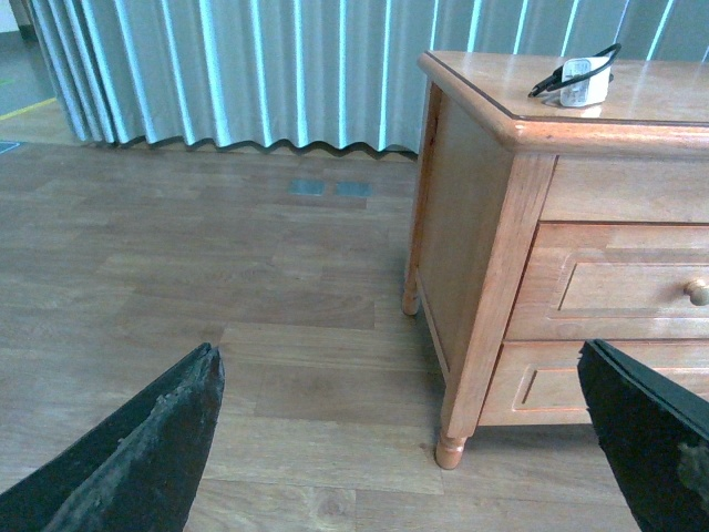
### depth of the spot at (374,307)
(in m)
1.013 m.

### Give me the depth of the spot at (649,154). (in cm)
37.2 cm.

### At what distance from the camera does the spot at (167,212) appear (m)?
1.430 m.

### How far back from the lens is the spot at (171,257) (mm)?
1184 mm.

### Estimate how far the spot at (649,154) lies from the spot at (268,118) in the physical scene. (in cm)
172.6 cm.

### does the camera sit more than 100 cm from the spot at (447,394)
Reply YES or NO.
NO.

